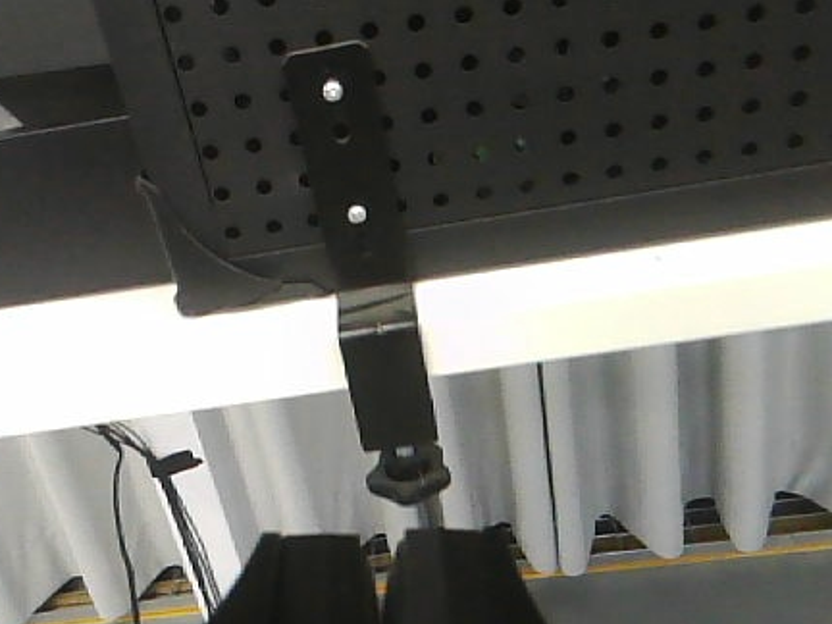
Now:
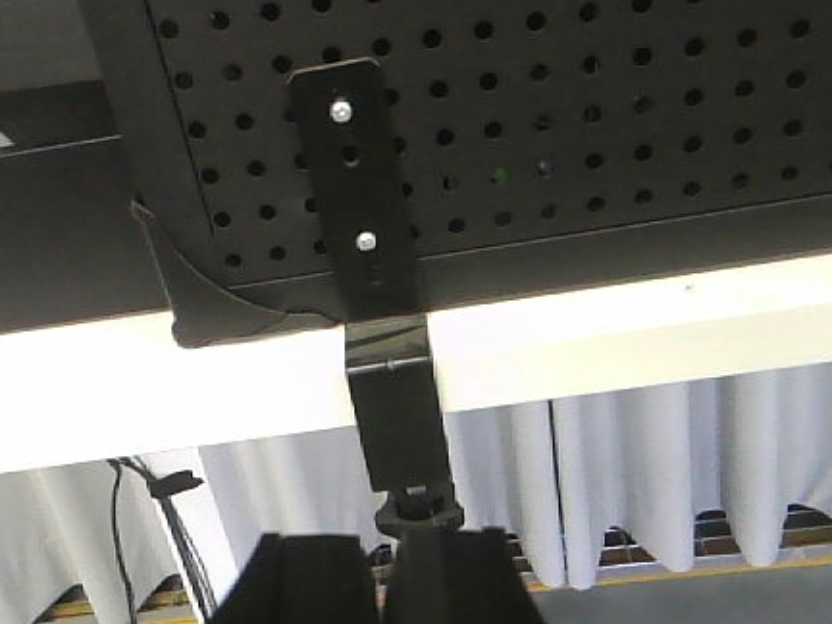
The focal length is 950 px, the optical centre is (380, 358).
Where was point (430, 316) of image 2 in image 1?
[417, 285]
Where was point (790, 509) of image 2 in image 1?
[778, 496]
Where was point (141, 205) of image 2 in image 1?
[146, 180]
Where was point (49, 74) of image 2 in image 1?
[58, 59]
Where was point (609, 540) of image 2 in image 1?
[600, 528]
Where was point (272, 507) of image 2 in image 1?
[270, 496]
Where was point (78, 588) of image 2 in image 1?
[77, 579]
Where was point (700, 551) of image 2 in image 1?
[689, 539]
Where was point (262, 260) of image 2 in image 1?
[260, 233]
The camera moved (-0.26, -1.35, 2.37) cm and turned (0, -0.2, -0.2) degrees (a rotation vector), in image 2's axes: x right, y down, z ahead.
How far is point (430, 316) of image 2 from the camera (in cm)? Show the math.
In image 1: (417, 285)
Lens distortion: small
Corrected for the turn = (417, 285) rotated by (0, 0.2, 0.2) degrees = (421, 285)
Shift in y = 285 - 316 = -31 px
Pixels from centre = 285 - 358 = -73 px
Depth = (focal length * move down - pixels from centre * move ahead) / shift = (950 * (-1.35) - (-73) * 2.37) / (-31) = (-1282.5 - (-173.01)) / (-31) = -1109.49 / (-31) = 35.8 cm
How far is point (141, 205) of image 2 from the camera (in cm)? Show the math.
In image 1: (146, 180)
Lens distortion: small
Corrected for the turn = (146, 180) rotated by (0, 0.2, 0.2) degrees = (150, 179)
Shift in y = 179 - 205 = -26 px
Pixels from centre = 179 - 358 = -179 px
Depth = (focal length * move down - pixels from centre * move ahead) / shift = (950 * (-1.35) - (-179) * 2.37) / (-26) = (-1282.5 - (-424.23)) / (-26) = -858.27 / (-26) = 33.0 cm
